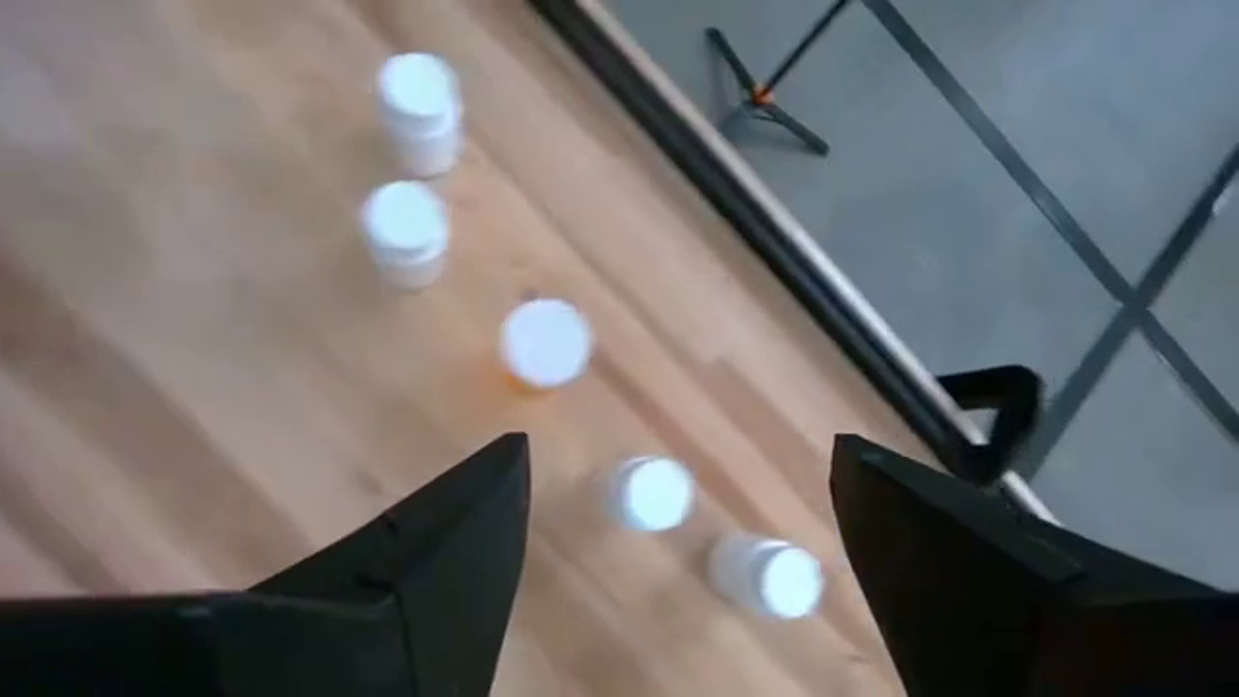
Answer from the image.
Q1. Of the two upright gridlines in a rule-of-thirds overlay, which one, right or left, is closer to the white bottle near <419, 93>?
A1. left

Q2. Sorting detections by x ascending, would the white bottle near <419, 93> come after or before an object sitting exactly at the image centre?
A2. before

